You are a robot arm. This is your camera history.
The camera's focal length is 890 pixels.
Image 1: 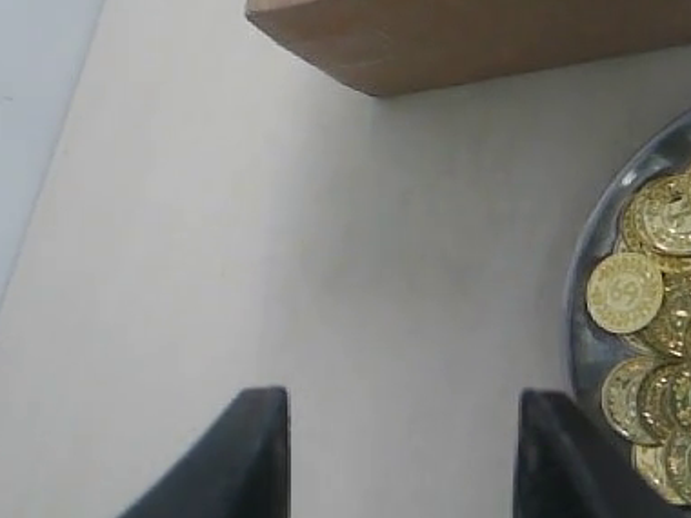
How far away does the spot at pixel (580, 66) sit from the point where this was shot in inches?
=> 16.3 inches.
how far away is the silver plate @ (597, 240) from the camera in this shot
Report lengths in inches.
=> 14.7 inches.
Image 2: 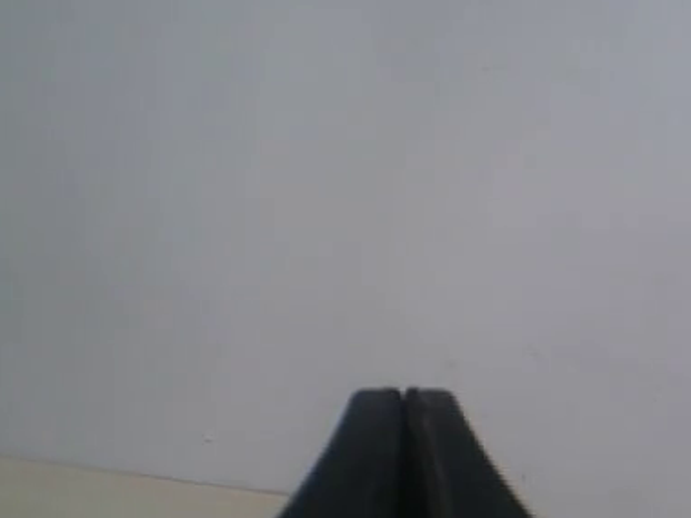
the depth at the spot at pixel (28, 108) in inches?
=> 25.5 inches.
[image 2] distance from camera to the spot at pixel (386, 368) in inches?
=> 27.6 inches.
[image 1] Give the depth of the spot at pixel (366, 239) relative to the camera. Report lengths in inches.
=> 18.6 inches.
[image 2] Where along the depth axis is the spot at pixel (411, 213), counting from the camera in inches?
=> 26.4 inches.
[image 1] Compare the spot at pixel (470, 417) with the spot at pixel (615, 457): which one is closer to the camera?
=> The spot at pixel (615, 457).
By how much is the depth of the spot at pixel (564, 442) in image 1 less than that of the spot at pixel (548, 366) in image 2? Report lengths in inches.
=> 23.9 inches.
